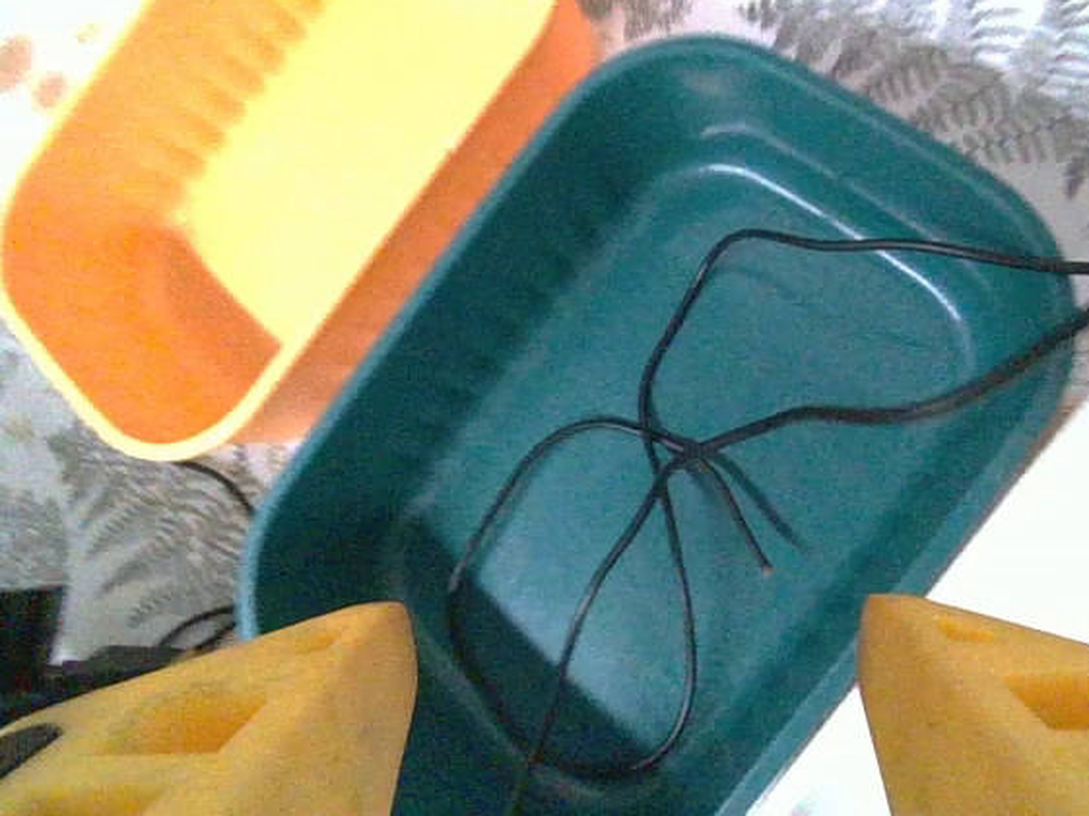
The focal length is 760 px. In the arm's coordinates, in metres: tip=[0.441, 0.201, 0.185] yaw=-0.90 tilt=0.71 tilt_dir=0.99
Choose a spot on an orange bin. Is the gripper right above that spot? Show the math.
Orange bin: pixel (346, 53)
Spot straight below the gripper: (761, 565)
Offset right in the image ≈ -0.175 m
Offset up in the image ≈ 0.223 m
Image right, in the arm's axes = (cos(yaw), sin(yaw)) = (cos(-0.90), sin(-0.90)) = (0.622, -0.783)
Image up, in the arm's axes = (-sin(yaw), cos(yaw)) = (0.783, 0.622)
Move = offset right × image right + offset up × image up = -0.175 × (0.622, -0.783) + 0.223 × (0.783, 0.622) = (0.066, 0.276) m
Target = tip + move = (0.441, 0.201) + (0.066, 0.276) = (0.507, 0.477) m
Distance to move = √(0.066² + 0.276²) = 0.284 m
Lined up (within 0.02 m)? 0.284 ≥ 0.02, so no
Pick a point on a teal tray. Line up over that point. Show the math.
Teal tray: pixel (692, 140)
Spot straight below the gripper: (761, 565)
Offset right in the image ≈ -0.016 m
Offset up in the image ≈ 0.148 m
Image right, in the arm's axes = (cos(yaw), sin(yaw)) = (cos(-0.90), sin(-0.90)) = (0.622, -0.783)
Image up, in the arm's axes = (-sin(yaw), cos(yaw)) = (0.783, 0.622)
Move = offset right × image right + offset up × image up = -0.016 × (0.622, -0.783) + 0.148 × (0.783, 0.622) = (0.106, 0.105) m
Target = tip + move = (0.441, 0.201) + (0.106, 0.105) = (0.547, 0.306) m
Distance to move = √(0.106² + 0.105²) = 0.149 m
Lined up before moving (within 0.02 m)? 0.149 ≥ 0.02, so no
